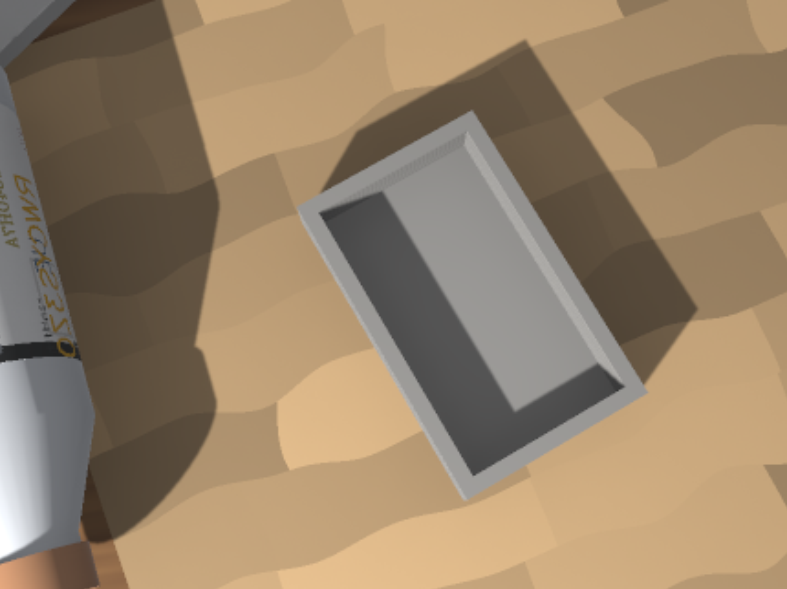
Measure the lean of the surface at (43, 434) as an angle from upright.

43 degrees

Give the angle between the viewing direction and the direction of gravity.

12 degrees

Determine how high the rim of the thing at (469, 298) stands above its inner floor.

13 mm

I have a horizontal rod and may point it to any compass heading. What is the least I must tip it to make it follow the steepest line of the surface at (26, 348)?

44 degrees

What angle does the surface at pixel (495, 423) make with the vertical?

90 degrees

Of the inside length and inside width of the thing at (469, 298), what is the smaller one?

52 mm

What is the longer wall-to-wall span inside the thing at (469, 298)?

92 mm

